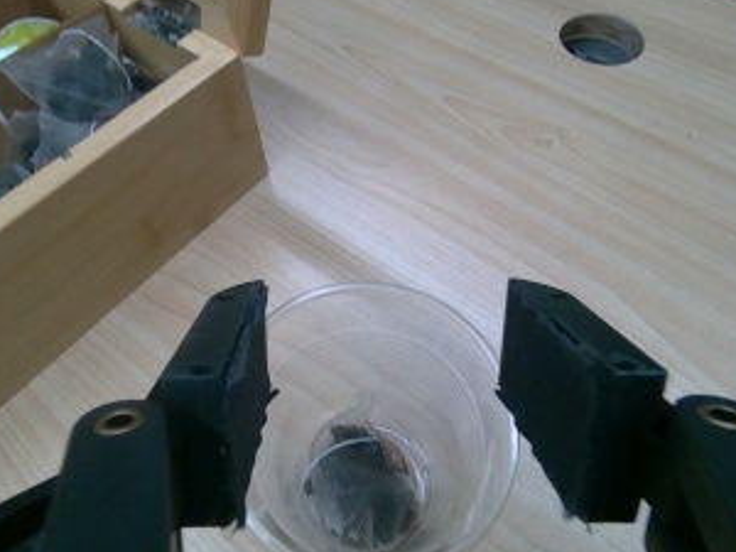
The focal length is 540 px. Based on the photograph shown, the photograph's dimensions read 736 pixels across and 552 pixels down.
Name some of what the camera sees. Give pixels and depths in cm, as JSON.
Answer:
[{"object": "cup", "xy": [379, 418], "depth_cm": 21.4}, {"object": "dark tea bag", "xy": [361, 472], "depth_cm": 18.1}]

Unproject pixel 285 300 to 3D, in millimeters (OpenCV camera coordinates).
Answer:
(-38, 11, 243)

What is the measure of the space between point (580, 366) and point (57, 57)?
0.788ft

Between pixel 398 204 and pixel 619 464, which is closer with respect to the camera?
pixel 619 464

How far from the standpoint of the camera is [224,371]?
0.072m

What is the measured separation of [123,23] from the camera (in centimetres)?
23.7

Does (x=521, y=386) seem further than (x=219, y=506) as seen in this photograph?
Yes

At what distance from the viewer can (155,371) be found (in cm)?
22.5

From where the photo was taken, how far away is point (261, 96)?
31.1cm

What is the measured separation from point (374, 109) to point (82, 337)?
0.194 meters

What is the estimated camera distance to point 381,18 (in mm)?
346

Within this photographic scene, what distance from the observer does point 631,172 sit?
0.920 ft

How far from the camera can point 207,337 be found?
81 mm

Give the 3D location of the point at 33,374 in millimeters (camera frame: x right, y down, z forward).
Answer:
(-144, 42, 221)

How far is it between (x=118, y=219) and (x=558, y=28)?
0.935ft

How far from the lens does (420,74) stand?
31.9cm

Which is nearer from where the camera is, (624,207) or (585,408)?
(585,408)

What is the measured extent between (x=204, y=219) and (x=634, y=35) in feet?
0.931
